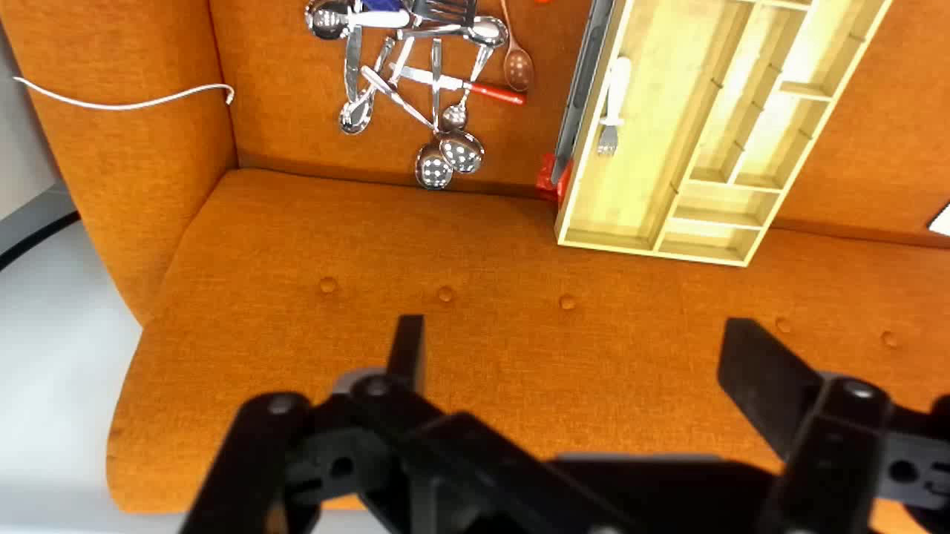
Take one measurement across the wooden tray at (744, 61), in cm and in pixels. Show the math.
Actual span ~ 30.3 cm
Edge pixels: (594, 89), (812, 143)
Span in pixels = sqrt((812 - 594)**2 + (143 - 89)**2) = 225 px
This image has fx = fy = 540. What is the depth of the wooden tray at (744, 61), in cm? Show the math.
Depth = focal length * actual span / span in pixels = 540 * 30.3 / 225 = 72.7 cm
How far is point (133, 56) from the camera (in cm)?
69.6
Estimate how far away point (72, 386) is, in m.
0.92
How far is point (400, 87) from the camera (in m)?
0.84
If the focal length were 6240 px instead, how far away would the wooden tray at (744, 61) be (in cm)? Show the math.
Depth = focal length * actual span / span in pixels = 6240 * 30.3 / 225 = 840.3 cm
